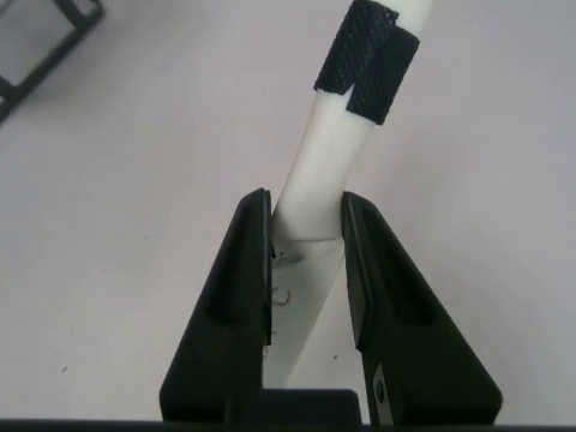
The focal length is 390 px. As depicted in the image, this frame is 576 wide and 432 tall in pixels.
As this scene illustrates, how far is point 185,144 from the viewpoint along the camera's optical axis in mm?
311

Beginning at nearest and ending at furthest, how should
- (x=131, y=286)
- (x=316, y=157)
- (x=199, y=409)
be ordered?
(x=199, y=409) → (x=316, y=157) → (x=131, y=286)

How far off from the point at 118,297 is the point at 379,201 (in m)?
0.210

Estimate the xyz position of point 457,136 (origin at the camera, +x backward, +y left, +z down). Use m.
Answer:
(-0.335, -0.144, -0.068)

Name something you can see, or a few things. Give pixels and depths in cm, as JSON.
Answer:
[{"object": "white shaft", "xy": [313, 180], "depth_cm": 11.6}]

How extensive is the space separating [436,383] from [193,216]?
0.251 meters

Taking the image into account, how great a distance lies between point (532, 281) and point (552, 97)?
17.0 centimetres

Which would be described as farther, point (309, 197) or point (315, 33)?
point (315, 33)

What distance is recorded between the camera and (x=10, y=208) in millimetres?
288

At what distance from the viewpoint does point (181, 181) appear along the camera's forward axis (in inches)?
11.94

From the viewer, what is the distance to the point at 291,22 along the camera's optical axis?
0.349 metres

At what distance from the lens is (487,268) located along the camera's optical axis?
1.015ft

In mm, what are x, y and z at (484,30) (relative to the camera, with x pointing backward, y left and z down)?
(-367, -182, -172)

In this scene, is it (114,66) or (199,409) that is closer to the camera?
(199,409)

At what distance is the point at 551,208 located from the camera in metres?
0.328

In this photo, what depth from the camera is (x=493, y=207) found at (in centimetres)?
32.3

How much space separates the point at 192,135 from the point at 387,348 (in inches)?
10.70

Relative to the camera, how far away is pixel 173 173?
30.4 centimetres
